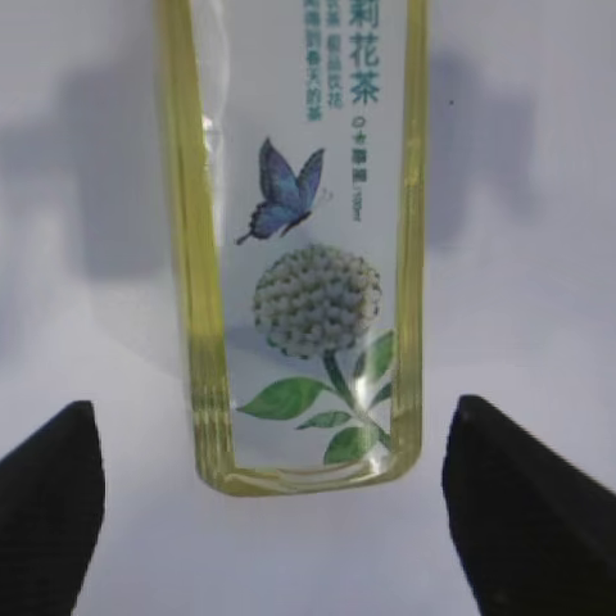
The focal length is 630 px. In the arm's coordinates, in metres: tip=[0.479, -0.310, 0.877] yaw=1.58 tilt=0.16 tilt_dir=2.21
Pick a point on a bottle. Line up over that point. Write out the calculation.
Bottle: at (294, 102)
Where the gripper would land: (258, 369)
Error right in the picture ≈ 0.009 m
Error up in the picture ≈ 0.057 m
Picture right, in the arm's axes = (cos(yaw), sin(yaw)) = (cos(1.58), sin(1.58)) = (-0.009, 1.000)
Picture up, in the arm's axes = (-sin(yaw), cos(yaw)) = (-1.000, -0.009)
Move = error right × picture right + error up × picture up = 0.009 × (-0.009, 1.000) + 0.057 × (-1.000, -0.009) = (-0.057, 0.008) m
Target = tip + move = (0.479, -0.310) + (-0.057, 0.008) = (0.422, -0.302) m
Distance to move = √((-0.057)² + 0.008²) = 0.058 m
Lined up before moving (within 0.02 m)? 0.058 ≥ 0.02, so no
